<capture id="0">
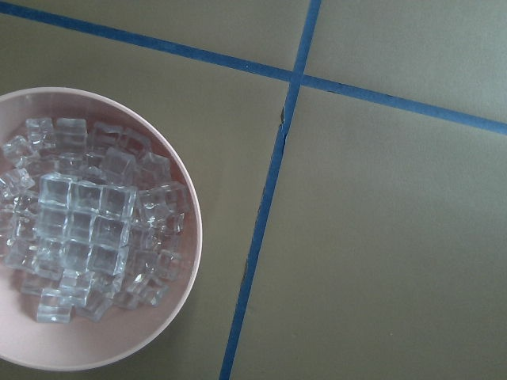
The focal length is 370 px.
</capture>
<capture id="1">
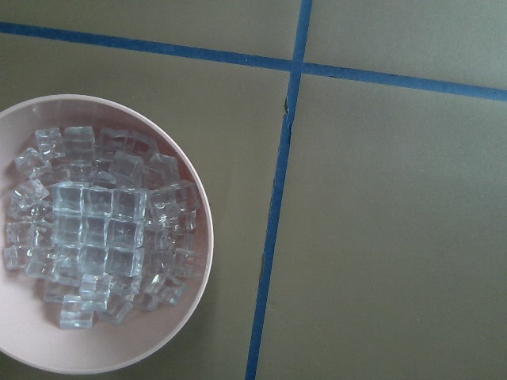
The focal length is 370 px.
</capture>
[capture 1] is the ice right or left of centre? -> left
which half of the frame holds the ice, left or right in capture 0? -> left
